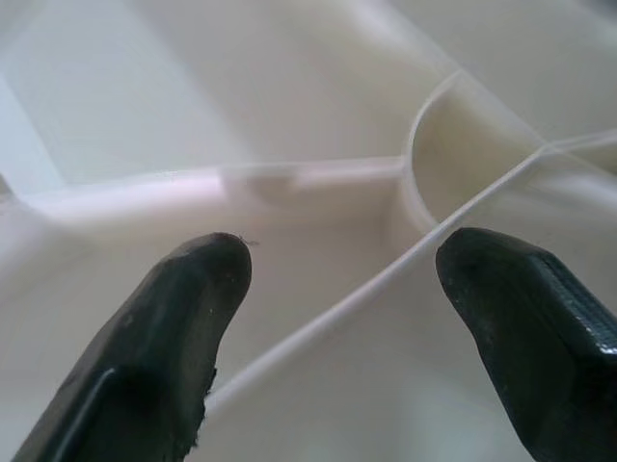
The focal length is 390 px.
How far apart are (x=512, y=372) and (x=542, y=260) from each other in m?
0.022

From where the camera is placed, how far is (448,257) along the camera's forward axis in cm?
9.8

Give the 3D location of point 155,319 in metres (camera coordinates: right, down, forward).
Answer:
(-0.026, 0.014, 0.061)

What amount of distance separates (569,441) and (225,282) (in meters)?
0.068

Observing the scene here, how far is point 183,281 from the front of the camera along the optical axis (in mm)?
69

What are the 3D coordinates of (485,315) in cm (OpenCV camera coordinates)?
(3.5, 1.7, 8.1)

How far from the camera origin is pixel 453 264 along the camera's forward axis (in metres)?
0.095

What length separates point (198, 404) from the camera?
2.86 inches

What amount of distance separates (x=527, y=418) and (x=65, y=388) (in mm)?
78

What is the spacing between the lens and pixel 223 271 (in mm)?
83

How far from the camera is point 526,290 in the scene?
0.067 m

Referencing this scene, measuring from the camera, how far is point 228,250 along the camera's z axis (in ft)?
0.293

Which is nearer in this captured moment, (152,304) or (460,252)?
(152,304)

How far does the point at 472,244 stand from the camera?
0.285 ft

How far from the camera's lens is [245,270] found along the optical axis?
9.7 centimetres

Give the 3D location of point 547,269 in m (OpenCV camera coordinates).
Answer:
(0.041, 0.006, 0.068)

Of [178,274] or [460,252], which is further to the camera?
[460,252]

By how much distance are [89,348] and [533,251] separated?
0.081 m
